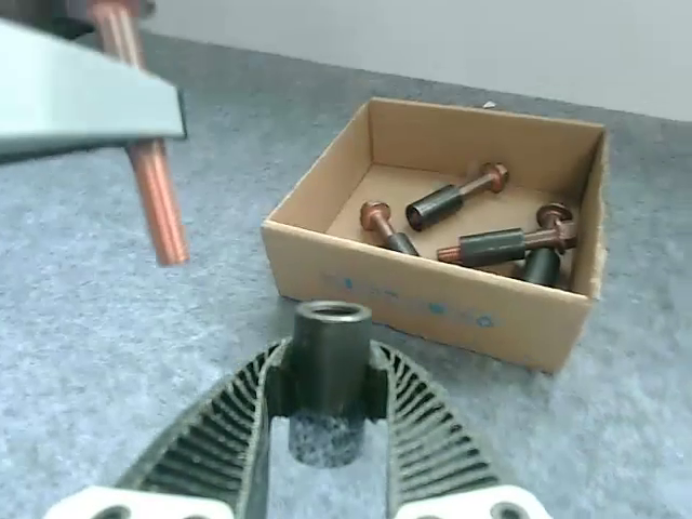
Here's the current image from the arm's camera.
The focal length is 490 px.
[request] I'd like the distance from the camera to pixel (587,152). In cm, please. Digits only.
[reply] 30.1
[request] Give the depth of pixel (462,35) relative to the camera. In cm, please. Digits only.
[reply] 43.8
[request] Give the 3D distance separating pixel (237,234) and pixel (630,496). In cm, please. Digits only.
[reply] 25.3
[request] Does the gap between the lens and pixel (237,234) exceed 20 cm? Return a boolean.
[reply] True
